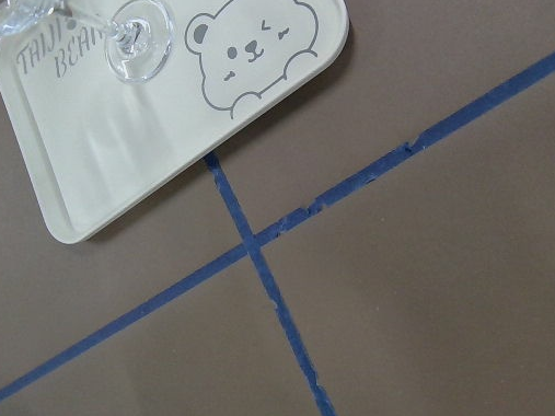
Question: whether the point at (349, 272) is farther from the viewer than the point at (133, 186)
Answer: No

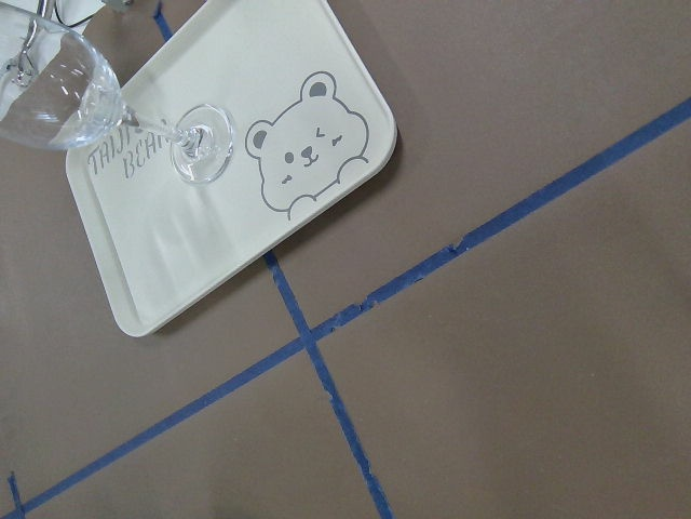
Question: whether the point at (419, 470) is farther from the viewer than the point at (194, 228)
Answer: No

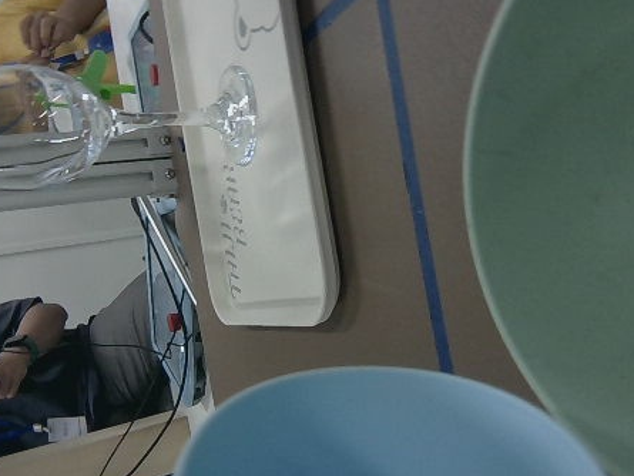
Question: whether the point at (2, 109) is farther from the viewer than the point at (627, 344)
Answer: Yes

